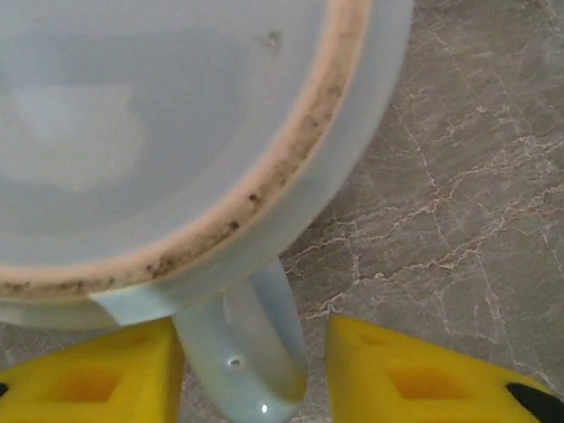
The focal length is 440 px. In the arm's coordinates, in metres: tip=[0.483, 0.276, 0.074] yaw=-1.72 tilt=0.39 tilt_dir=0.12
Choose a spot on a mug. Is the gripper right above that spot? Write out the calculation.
Mug: at (139, 93)
Going straight down, the gripper lands at: (255, 337)
Gap right in the picture: about -0.013 m
Gap up in the picture: about 0.049 m
Picture right, in the arm's axes = (cos(yaw), sin(yaw)) = (cos(-1.72), sin(-1.72)) = (-0.149, -0.989)
Picture up, in the arm's axes = (-sin(yaw), cos(yaw)) = (0.989, -0.149)
Move = gap right * picture right + gap up * picture up = -0.013 * (-0.149, -0.989) + 0.049 * (0.989, -0.149) = (0.050, 0.006) m
Goal = tip + move = (0.483, 0.276) + (0.050, 0.006) = (0.533, 0.282) m
Length of the move = sqrt(0.050^2 + 0.006^2) = 0.050 m
Lined up (within 0.02 m)? 0.050 >= 0.02, so no
